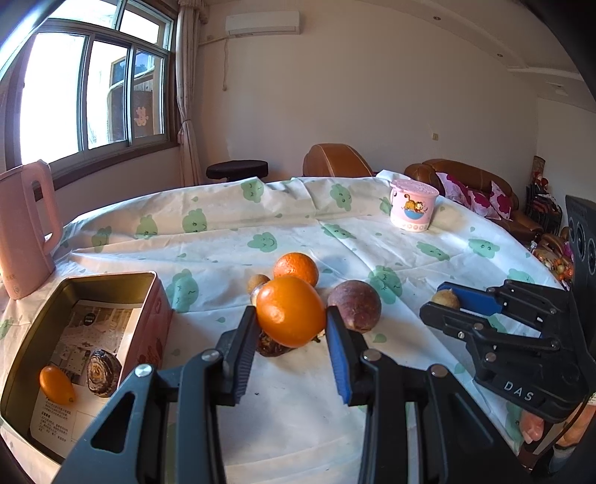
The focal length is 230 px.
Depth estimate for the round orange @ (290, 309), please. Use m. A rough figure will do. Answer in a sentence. In this image, the depth of the round orange @ (290, 309) is roughly 0.10 m.
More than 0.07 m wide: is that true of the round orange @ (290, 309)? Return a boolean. false
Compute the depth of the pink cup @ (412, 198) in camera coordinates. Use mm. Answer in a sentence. The pink cup @ (412, 198) appears at a camera distance of 365 mm.
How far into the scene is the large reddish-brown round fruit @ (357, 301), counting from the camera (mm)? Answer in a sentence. The depth of the large reddish-brown round fruit @ (357, 301) is 175 mm.
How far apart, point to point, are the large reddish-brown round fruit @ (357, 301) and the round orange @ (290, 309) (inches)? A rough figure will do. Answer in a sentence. The actual distance between the large reddish-brown round fruit @ (357, 301) and the round orange @ (290, 309) is close to 4 in.
